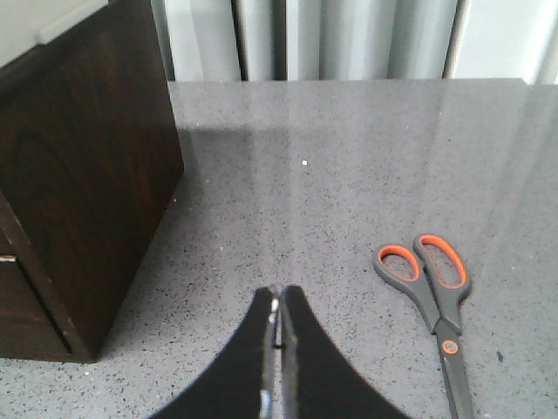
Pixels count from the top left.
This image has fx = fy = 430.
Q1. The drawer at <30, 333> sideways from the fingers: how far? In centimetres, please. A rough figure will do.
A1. 17 to the left

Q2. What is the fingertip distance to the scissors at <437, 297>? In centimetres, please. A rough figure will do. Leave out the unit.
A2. 27

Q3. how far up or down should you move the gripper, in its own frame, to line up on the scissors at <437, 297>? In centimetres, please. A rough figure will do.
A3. 12 down

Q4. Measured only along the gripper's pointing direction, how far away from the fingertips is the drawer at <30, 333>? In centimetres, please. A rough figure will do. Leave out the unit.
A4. 15

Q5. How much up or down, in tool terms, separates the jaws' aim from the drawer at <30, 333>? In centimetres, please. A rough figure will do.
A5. 12 down

